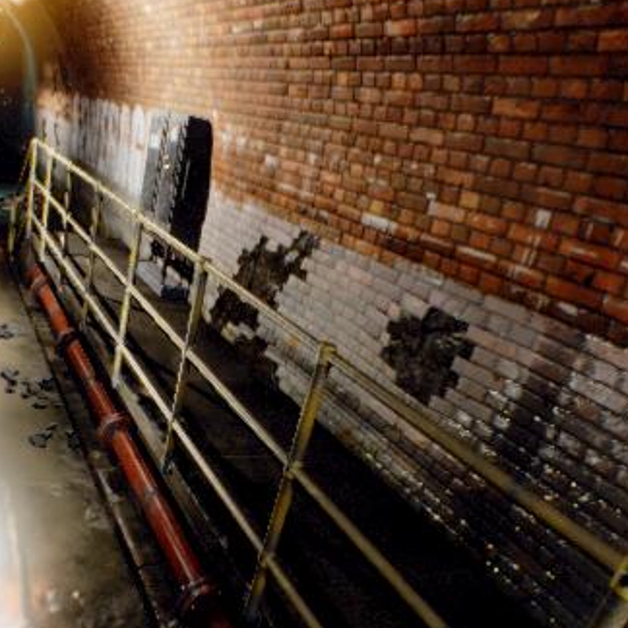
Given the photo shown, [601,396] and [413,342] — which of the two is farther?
[413,342]

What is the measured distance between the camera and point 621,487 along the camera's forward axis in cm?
290

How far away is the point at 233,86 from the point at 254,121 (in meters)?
0.55

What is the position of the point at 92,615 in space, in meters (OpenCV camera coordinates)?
(-1.37, 1.87, 3.46)

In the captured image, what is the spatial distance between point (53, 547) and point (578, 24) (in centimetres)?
413

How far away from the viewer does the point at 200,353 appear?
5.60 m

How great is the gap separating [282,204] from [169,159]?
206 centimetres

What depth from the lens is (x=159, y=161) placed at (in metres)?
7.32

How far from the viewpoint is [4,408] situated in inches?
220

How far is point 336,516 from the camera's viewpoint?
7.23ft

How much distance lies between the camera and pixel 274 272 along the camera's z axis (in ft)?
18.0

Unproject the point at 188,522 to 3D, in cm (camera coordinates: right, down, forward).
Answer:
(-83, 139, 390)

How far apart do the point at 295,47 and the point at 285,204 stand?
1140 millimetres

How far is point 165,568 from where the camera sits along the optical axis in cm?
387

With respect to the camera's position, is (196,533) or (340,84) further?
(340,84)

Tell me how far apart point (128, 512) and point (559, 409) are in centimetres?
298

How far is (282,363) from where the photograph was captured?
5305mm

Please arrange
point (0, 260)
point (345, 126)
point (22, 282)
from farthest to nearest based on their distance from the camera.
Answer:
point (0, 260) → point (22, 282) → point (345, 126)

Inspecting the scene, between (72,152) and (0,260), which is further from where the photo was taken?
(72,152)

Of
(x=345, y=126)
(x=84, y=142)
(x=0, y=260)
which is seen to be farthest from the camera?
(x=84, y=142)

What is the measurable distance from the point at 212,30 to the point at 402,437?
4426 mm

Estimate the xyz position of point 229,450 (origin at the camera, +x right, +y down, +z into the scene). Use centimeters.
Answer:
(-56, 91, 397)

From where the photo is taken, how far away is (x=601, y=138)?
3.10m
